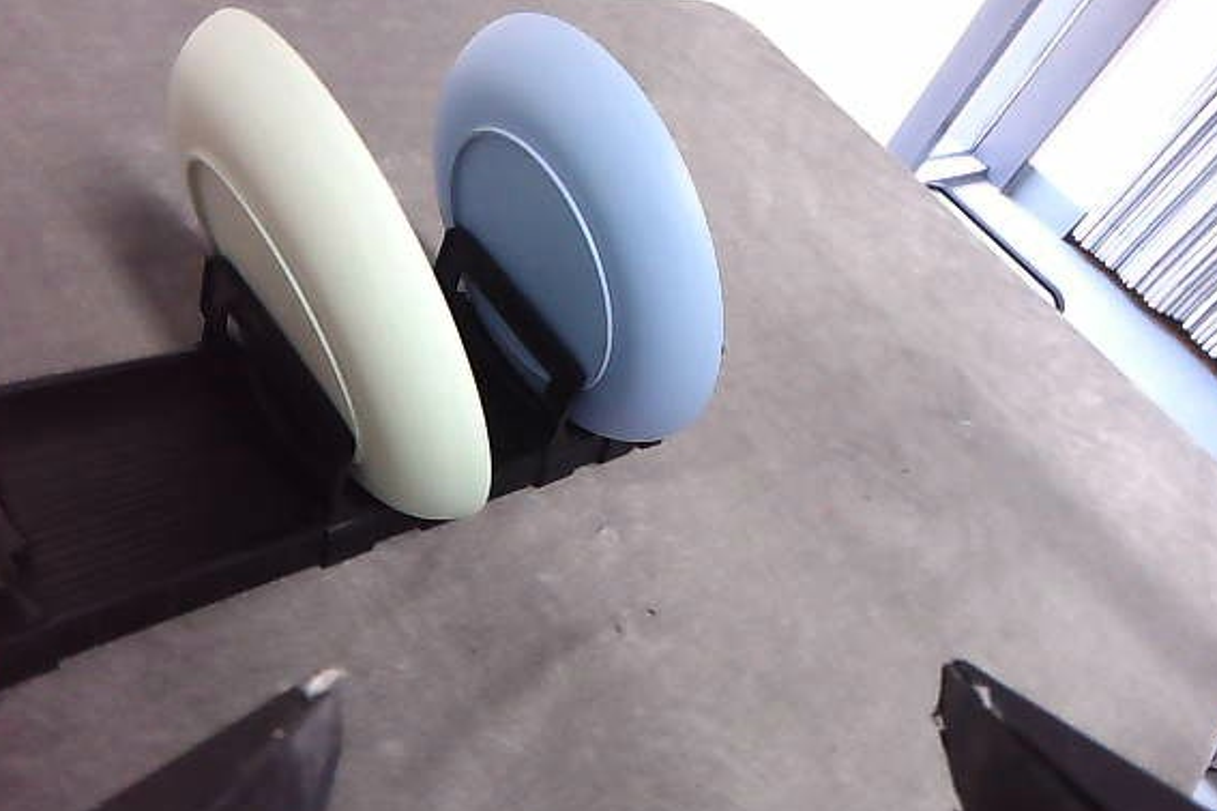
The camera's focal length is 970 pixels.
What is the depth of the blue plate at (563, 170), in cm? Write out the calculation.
Actual size ≈ 18.2 cm
Edges: (470, 42), (705, 406)
Apparent size = √((705 - 470)² + (406 - 42)²) = 433 px
Distance = focal length × actual size / apparent size = 970 × 18.2 / 433 = 40.8 cm
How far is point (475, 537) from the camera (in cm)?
45.5
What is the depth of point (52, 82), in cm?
52.5
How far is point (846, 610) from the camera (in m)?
0.54
